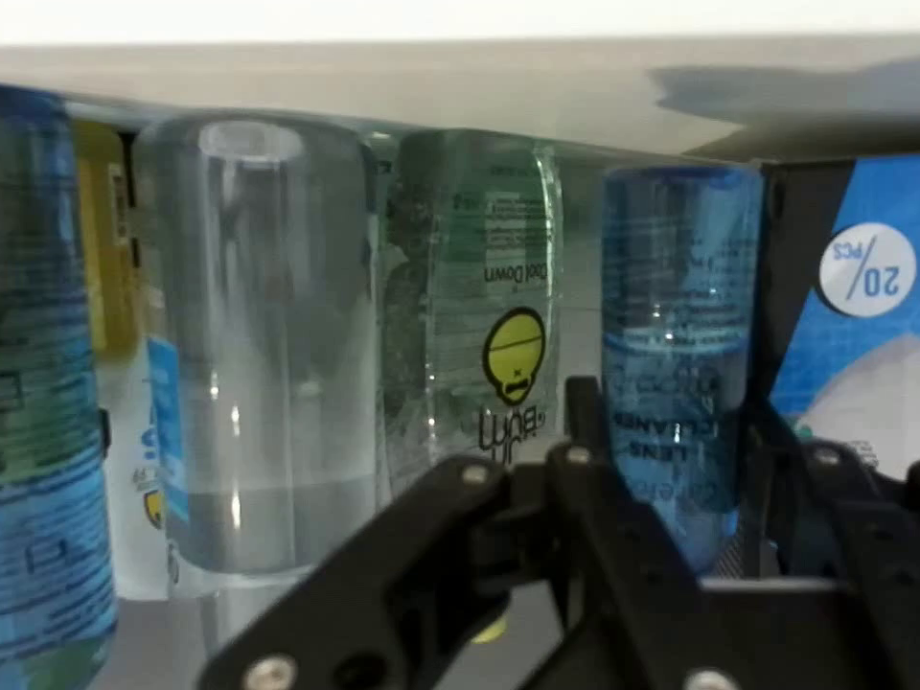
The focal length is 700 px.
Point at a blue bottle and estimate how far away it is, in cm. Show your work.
Pixel: (680, 212)
Endpoints: (603, 363), (745, 372)
Span in pixels = √((745 − 603)² + (372 − 363)²) = 142 px
Actual span ≈ 3.0 cm
Distance = focal length × actual span / span in pixels = 700 × 3.0 / 142 = 14.8 cm
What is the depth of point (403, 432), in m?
0.223
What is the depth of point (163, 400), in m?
0.195
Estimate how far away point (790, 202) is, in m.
0.175
